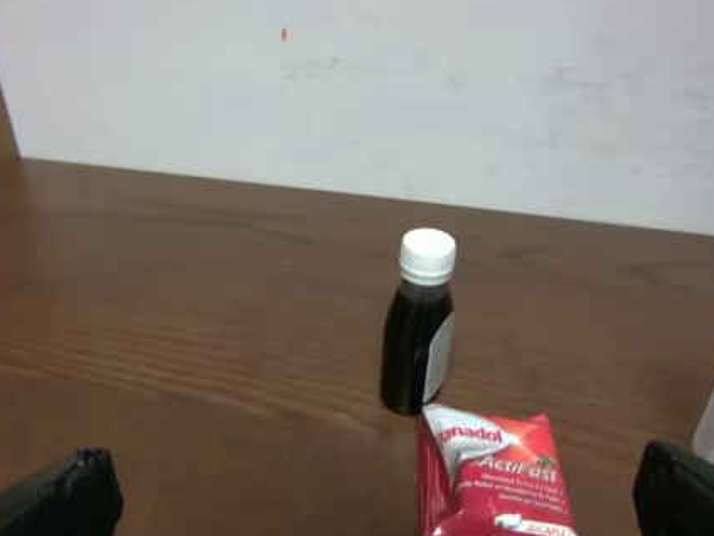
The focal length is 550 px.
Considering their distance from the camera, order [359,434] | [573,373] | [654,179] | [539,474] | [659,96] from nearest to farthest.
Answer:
[539,474]
[359,434]
[573,373]
[659,96]
[654,179]

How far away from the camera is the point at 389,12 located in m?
0.534

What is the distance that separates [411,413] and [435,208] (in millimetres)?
321

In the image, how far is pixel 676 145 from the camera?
0.541 m

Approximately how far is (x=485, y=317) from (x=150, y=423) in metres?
0.255

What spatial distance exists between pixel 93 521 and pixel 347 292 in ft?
1.222

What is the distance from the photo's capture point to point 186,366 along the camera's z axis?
0.371 meters

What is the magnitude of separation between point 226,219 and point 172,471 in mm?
317

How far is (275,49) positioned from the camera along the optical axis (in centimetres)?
57.6

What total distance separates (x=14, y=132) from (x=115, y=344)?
0.464 m

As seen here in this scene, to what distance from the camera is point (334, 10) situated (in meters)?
0.544

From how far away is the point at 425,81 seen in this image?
1.835ft

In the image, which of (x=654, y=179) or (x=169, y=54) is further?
(x=169, y=54)

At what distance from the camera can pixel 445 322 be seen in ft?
1.032

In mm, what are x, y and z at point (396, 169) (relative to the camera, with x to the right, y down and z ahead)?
(44, -109, 612)

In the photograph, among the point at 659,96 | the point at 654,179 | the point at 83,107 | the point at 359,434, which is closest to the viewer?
the point at 359,434

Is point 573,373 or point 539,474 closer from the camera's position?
point 539,474

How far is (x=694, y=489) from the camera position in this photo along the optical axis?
7.7 cm

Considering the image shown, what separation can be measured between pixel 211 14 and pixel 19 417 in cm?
43.2

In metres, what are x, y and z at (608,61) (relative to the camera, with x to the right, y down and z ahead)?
(0.239, -0.196, 0.516)

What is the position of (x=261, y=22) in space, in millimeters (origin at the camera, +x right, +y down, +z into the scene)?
(-97, -251, 564)

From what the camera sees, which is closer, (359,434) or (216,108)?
(359,434)

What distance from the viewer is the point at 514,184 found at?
23.35 inches
